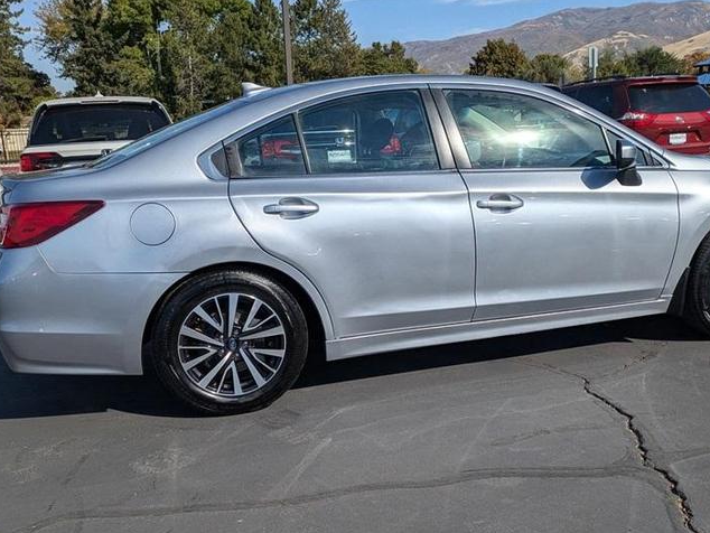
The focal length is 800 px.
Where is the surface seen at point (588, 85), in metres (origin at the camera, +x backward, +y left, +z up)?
(-12.85, -3.76, 2.91)

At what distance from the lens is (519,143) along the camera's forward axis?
4.63 m

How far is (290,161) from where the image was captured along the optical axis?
14.0 feet

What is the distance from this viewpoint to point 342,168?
4.33 meters

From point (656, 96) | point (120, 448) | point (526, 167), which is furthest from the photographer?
point (656, 96)

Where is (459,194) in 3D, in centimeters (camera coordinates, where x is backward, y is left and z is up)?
(-436, -57, 39)

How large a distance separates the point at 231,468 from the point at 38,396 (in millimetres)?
1671

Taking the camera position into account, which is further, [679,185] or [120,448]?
[679,185]

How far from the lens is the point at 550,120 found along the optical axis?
186 inches

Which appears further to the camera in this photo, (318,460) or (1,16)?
(1,16)

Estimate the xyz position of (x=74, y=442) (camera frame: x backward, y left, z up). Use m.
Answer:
(-4.00, 1.39, -0.88)

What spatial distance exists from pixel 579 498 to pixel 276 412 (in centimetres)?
174

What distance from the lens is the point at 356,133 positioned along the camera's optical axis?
4.41 metres

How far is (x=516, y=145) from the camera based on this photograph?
4626 mm

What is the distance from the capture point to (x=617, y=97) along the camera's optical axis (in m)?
12.0

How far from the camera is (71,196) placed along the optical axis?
3991mm

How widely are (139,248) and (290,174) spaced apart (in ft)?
2.84

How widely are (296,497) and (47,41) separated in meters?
77.0

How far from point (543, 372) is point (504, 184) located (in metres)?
1.13

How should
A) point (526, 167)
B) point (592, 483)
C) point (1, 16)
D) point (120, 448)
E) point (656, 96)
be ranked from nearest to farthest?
point (592, 483), point (120, 448), point (526, 167), point (656, 96), point (1, 16)

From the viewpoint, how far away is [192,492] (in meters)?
3.39

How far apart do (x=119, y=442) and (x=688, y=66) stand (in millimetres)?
66880
